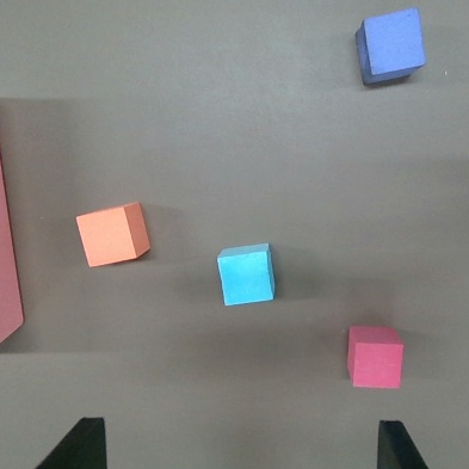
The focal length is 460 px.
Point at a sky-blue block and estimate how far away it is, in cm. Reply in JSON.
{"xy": [247, 275], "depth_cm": 54.2}
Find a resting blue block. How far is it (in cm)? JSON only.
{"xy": [390, 38], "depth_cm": 49.0}
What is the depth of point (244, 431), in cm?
65.7
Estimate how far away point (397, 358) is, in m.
0.57
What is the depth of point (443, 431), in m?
0.65
